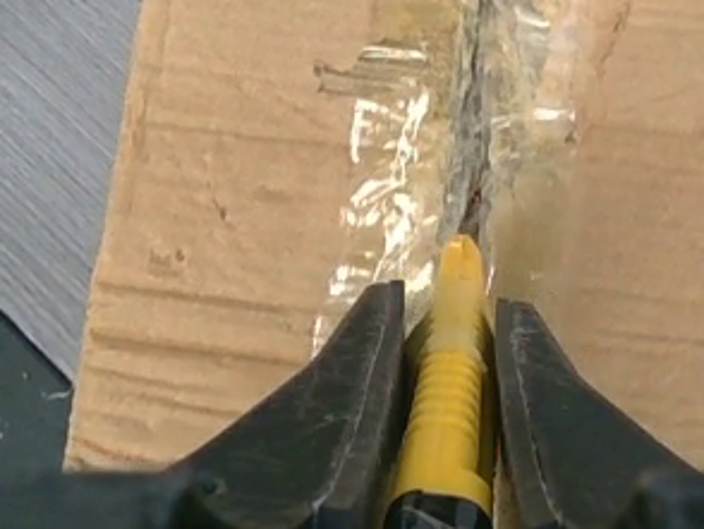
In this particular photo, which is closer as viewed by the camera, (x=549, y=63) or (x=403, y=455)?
(x=403, y=455)

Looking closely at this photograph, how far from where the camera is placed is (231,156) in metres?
0.206

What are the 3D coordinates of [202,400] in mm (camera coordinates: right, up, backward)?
(-30, -28, -200)

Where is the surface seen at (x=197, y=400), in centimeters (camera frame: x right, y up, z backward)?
(-3.1, -2.8, -20.0)

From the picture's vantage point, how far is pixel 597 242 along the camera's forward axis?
189 millimetres

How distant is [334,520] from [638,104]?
0.149m

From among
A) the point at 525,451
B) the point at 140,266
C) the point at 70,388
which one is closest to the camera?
the point at 525,451

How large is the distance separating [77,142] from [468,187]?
25.8 centimetres

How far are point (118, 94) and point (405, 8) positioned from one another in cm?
23.0

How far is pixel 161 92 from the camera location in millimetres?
210

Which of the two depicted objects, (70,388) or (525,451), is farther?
(70,388)

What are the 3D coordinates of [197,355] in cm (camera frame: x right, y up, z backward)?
(-3.2, -1.9, -20.2)

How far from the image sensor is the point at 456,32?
19.5cm

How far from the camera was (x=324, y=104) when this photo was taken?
20.2cm

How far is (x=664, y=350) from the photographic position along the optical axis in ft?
0.614

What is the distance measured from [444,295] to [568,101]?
77 mm

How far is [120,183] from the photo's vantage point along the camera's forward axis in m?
0.209

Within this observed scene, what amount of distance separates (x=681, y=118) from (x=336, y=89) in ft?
0.242

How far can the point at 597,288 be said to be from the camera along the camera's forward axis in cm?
18.9

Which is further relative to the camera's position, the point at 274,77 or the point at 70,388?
the point at 70,388

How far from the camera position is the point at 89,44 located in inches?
15.99

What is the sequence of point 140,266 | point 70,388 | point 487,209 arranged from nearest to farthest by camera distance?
point 487,209 < point 140,266 < point 70,388

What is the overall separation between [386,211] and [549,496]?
0.408ft
